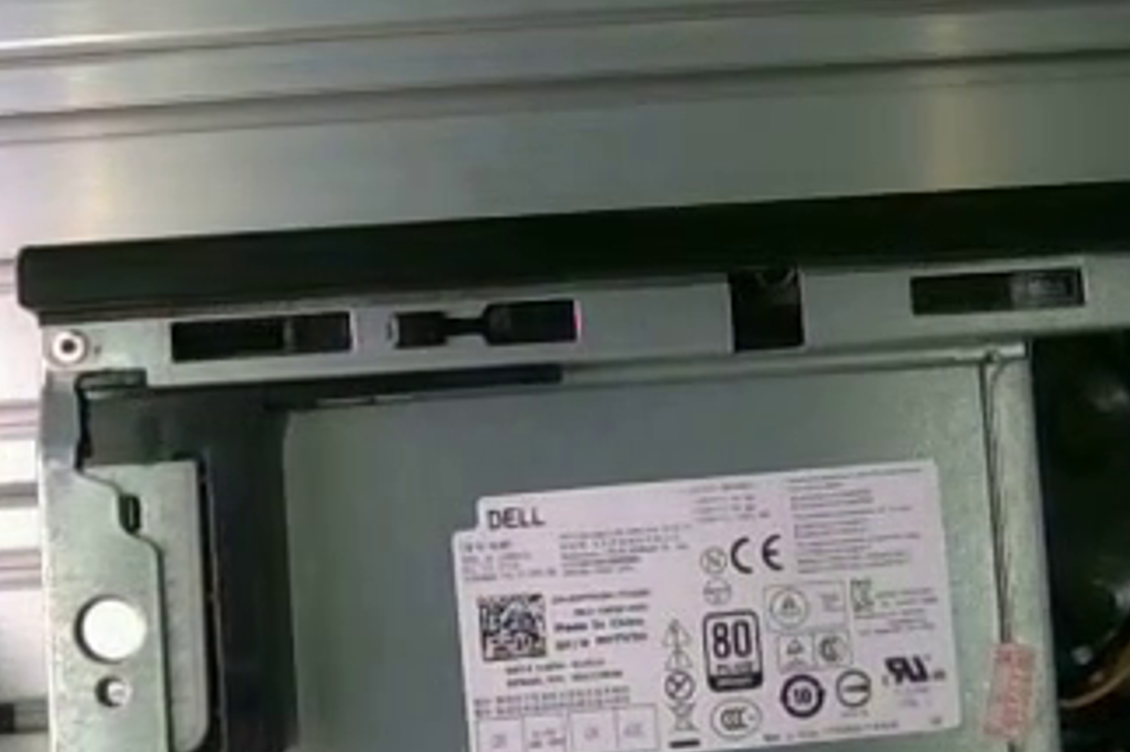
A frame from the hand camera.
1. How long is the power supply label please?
7.7 centimeters.
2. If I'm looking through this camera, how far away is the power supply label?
21.7 centimeters.
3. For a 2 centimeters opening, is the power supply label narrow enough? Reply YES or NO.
NO.
